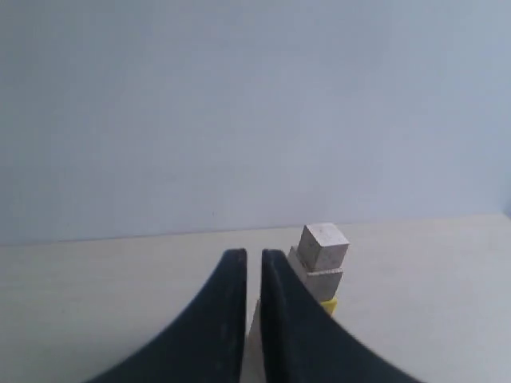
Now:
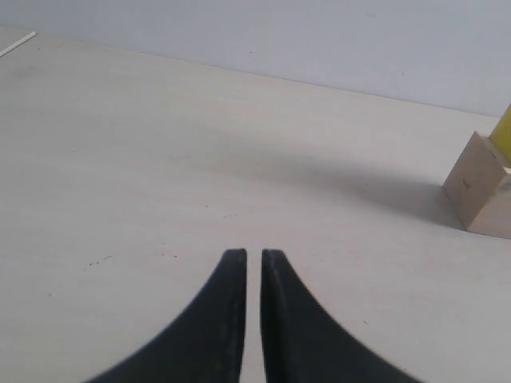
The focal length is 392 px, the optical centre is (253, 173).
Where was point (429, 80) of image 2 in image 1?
[235, 213]
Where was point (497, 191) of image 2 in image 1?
hidden
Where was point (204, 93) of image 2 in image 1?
[23, 291]
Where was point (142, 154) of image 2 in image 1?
out of view
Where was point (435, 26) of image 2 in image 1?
[226, 179]
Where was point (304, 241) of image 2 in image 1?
out of view
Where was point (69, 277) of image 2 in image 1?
out of view
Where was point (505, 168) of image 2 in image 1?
hidden
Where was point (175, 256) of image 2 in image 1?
out of view
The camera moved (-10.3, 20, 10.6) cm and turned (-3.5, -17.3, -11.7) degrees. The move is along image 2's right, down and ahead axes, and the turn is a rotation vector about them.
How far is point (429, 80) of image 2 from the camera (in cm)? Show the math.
In image 1: (235, 213)
Lens distortion: small
Without the rotation = (235, 213) rotated by (3.5, 17.3, 11.7) degrees = (349, 197)
Shift in y = 197 - 80 = 117 px
Pixels from centre = 197 - 173 = 24 px
Depth = (focal length × move down - pixels from centre × move ahead) / shift = (392 × 20 - 24 × 10.6) / 117 = (7840 - 254.4) / 117 = 7585.6 / 117 = 64.8 cm
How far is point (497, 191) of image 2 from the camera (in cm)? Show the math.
In image 1: hidden, so can't triangulate
Estimated depth ≈ 38.3 cm
